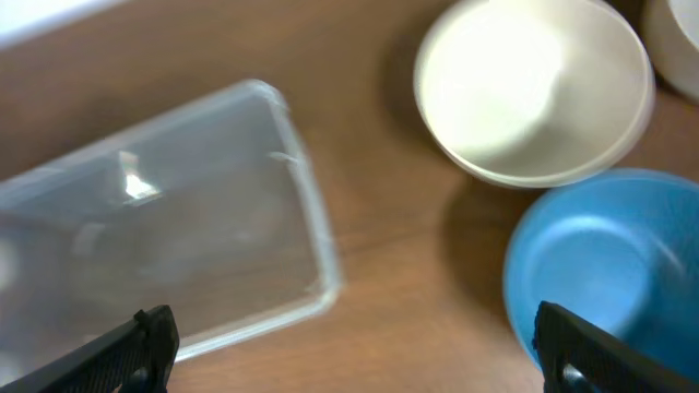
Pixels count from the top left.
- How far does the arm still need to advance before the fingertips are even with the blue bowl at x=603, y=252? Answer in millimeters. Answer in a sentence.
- Depth-wise, along the approach, the blue bowl at x=603, y=252 lies in front of the fingers by 181 millimeters.
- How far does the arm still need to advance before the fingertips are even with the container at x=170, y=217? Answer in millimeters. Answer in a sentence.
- Depth-wise, along the approach, the container at x=170, y=217 lies in front of the fingers by 266 millimeters.
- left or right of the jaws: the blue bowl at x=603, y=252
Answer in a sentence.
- Relative to my fingers, the blue bowl at x=603, y=252 is on my right.
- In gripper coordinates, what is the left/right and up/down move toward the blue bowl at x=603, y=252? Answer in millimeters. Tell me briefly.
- Move 217 millimeters right and 97 millimeters down.
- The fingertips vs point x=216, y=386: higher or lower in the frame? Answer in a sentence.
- In the frame, the fingertips appear higher than point x=216, y=386.
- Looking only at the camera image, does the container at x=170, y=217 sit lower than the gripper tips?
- No.
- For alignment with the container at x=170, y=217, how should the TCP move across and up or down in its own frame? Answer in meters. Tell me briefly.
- It's 0.193 meters left and 0.110 meters down.
